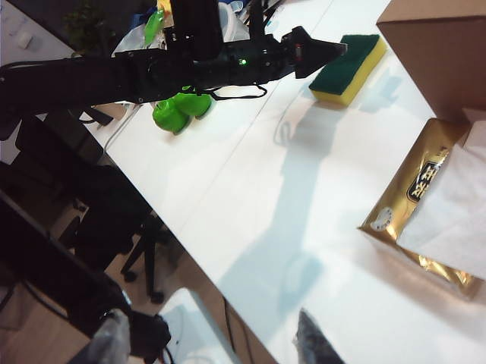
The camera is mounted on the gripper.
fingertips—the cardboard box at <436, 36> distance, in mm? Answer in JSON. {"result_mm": 254}
